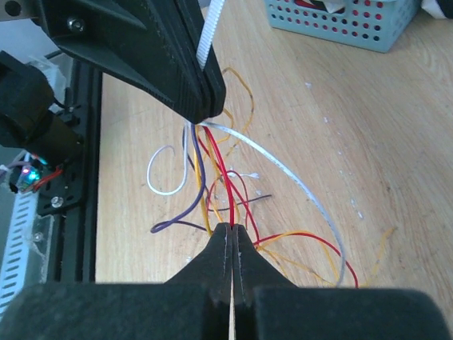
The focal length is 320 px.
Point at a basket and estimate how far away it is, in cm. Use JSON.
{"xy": [368, 24], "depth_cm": 38.8}
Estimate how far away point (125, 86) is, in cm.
53.2
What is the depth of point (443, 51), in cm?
38.9
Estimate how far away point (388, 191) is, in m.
0.32
